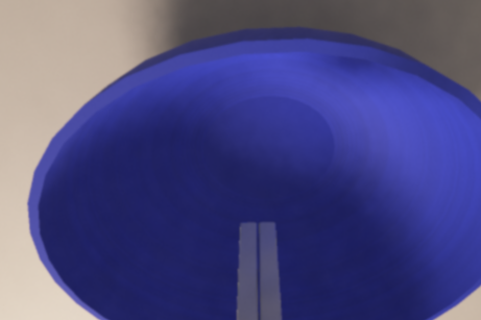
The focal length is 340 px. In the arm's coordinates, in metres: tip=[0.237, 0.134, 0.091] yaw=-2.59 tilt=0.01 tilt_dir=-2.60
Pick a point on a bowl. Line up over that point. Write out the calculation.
Bowl: pixel (292, 155)
Going straight down, the gripper lands at: (256, 156)
Offset right in the picture ≈ 0.019 m
Offset up in the picture ≈ 0.000 m
Picture right, in the arm's axes = (cos(yaw), sin(yaw)) = (cos(-2.59), sin(-2.59)) = (-0.852, -0.524)
Picture up, in the arm's axes = (-sin(yaw), cos(yaw)) = (0.524, -0.852)
Move = offset right * picture right + offset up * picture up = 0.019 * (-0.852, -0.524) + 0.000 * (0.524, -0.852) = (-0.016, -0.010) m
Goal = tip + move = (0.237, 0.134) + (-0.016, -0.010) = (0.221, 0.124) m
Distance to move = sqrt((-0.016)^2 + (-0.010)^2) = 0.019 m
Lined up already (within 0.02 m)? 0.019 < 0.02, so yes
